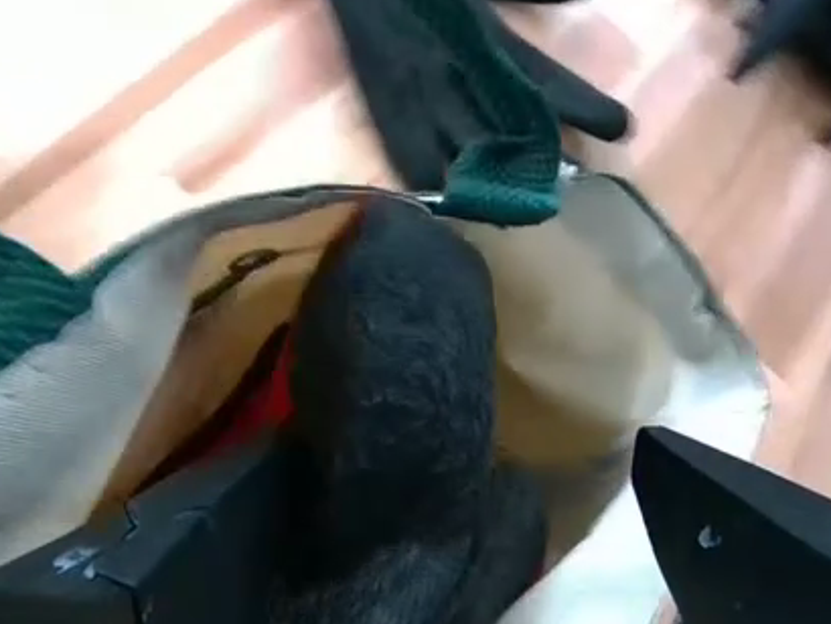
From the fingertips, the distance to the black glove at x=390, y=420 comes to 17 millimeters.
